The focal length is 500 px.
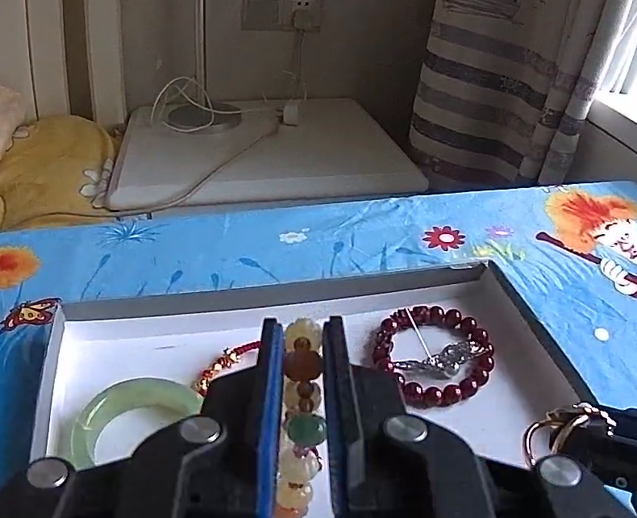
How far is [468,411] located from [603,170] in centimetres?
53.9

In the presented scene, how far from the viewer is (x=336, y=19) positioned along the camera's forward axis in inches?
40.00

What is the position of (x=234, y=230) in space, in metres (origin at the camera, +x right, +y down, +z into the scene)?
(-0.069, -0.023, 0.404)

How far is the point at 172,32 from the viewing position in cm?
94.2

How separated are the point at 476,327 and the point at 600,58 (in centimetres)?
48.7

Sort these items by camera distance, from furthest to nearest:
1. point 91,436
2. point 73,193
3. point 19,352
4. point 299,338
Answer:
1. point 73,193
2. point 19,352
3. point 91,436
4. point 299,338

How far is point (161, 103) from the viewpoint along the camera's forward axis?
98.9 cm

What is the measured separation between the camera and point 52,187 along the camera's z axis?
2.412 feet

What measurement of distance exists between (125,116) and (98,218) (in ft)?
1.277

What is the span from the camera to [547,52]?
0.721 meters

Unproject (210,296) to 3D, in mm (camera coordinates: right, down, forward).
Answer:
(-65, 23, 298)

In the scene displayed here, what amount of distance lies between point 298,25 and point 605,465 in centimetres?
104.6

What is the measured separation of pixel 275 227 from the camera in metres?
0.413

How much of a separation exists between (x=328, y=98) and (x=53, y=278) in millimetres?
891

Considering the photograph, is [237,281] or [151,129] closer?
[237,281]

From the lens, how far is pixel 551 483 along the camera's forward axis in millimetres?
67

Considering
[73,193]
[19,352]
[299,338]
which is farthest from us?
[73,193]

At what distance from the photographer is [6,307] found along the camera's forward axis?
1.000 feet

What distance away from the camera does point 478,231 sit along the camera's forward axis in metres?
0.433

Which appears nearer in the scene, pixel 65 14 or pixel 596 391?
pixel 596 391

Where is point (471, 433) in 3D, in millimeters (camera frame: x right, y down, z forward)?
(86, 100, 261)

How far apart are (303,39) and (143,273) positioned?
0.843m

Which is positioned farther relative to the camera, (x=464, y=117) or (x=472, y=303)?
(x=464, y=117)
